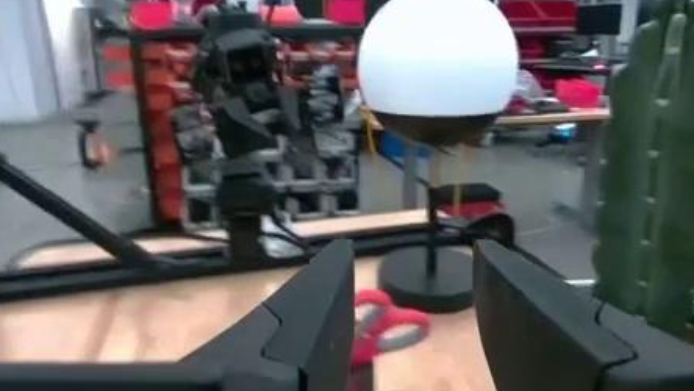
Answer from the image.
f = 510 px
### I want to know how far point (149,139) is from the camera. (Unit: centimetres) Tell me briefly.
Point (149,139) sits 253cm from the camera.

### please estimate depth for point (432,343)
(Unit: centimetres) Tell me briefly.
Point (432,343) is at a depth of 58cm.

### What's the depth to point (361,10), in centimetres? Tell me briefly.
The distance from the camera to point (361,10) is 223cm.

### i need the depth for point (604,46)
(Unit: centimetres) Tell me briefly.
Point (604,46) is at a depth of 394cm.

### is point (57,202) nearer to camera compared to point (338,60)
yes

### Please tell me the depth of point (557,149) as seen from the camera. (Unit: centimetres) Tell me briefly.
In this image, the depth of point (557,149) is roughly 464cm.

